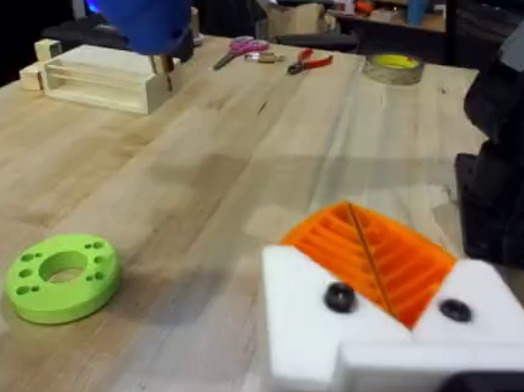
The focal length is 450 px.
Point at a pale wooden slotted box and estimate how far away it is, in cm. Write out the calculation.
Position in the image: (99, 79)
Endpoints: (44, 65), (169, 89)
Apparent size = √((169 - 44)² + (89 - 65)²) = 127 px
Actual size ≈ 19.9 cm
Depth = focal length · actual size / apparent size = 450 · 19.9 / 127 = 70.5 cm
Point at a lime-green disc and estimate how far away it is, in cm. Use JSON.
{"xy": [63, 279], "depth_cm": 37.5}
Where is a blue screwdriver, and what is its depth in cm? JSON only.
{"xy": [140, 7], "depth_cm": 19.5}
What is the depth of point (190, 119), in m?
0.65
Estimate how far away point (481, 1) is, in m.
1.30
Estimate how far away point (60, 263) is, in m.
0.38
